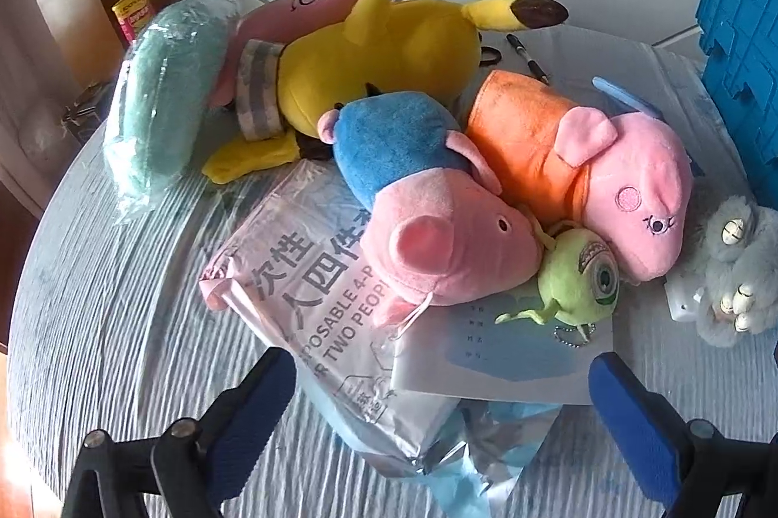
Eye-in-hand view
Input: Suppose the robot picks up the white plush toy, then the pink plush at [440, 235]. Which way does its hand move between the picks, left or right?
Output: Left
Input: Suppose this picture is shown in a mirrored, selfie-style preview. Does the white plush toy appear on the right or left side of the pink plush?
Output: Left
